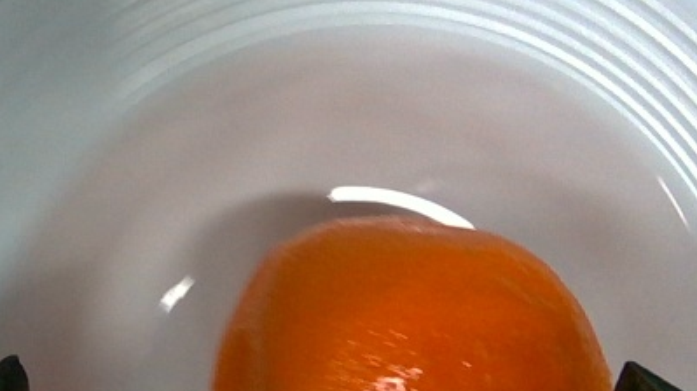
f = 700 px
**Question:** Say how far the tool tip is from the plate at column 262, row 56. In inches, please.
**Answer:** About 2.8 inches

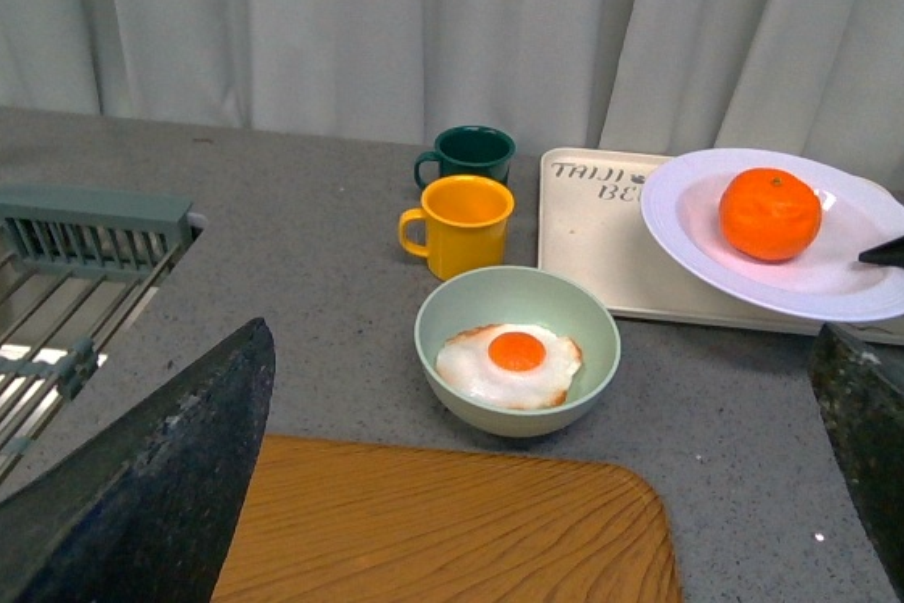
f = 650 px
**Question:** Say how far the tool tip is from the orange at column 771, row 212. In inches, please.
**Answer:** About 17.4 inches

